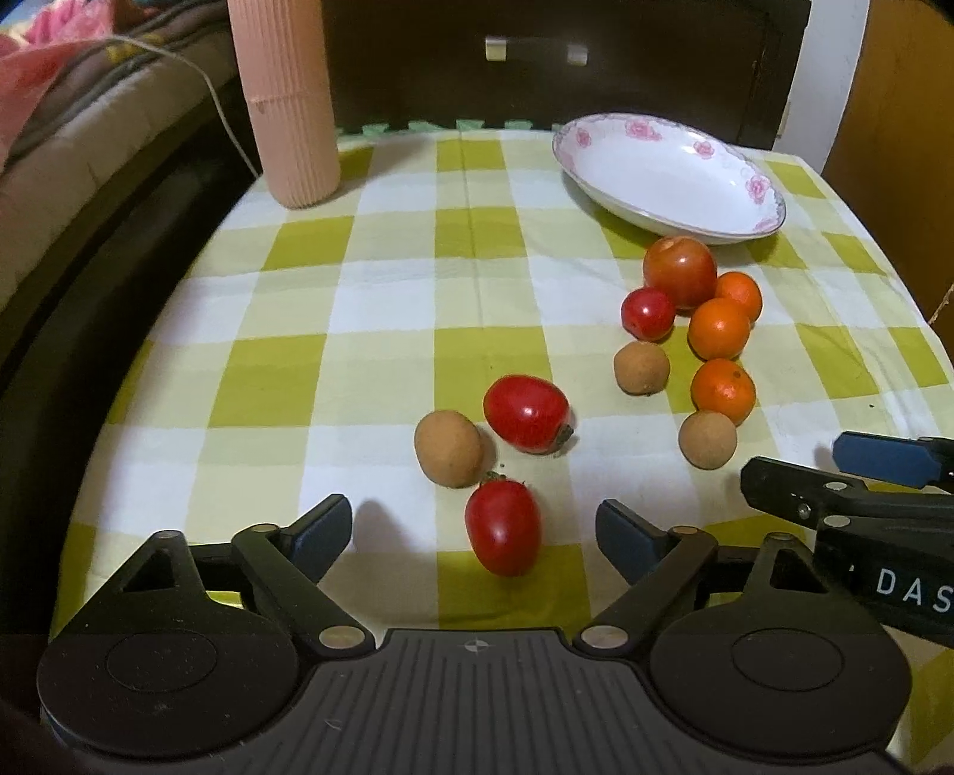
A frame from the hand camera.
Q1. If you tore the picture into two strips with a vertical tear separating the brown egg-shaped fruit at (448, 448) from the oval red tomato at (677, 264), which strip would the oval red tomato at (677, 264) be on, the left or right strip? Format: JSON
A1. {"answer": "right"}

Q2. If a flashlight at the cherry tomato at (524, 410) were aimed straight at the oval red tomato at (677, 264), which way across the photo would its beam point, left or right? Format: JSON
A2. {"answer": "right"}

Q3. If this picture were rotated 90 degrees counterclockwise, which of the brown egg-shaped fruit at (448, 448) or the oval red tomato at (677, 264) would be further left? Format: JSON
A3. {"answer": "the oval red tomato"}

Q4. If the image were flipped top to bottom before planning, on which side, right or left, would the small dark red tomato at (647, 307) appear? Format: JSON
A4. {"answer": "right"}

